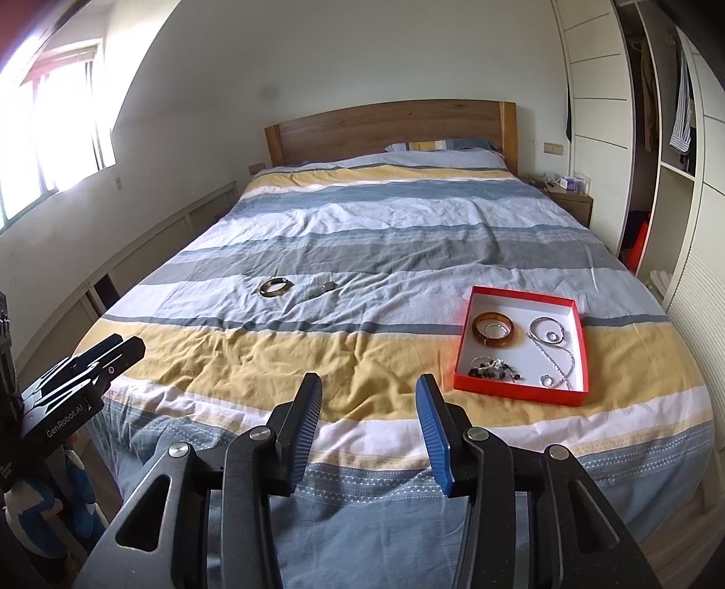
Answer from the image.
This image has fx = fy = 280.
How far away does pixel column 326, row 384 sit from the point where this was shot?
40.0 centimetres
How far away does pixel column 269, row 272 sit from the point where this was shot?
71.4 centimetres
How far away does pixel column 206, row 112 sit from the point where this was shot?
155.0 centimetres
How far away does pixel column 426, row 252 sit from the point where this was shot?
67.2 centimetres
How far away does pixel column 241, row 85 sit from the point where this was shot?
153.8 centimetres
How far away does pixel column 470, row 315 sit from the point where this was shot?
47.9 centimetres
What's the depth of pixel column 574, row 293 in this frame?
46.5 centimetres
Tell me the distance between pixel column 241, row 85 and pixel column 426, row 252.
221.3 centimetres
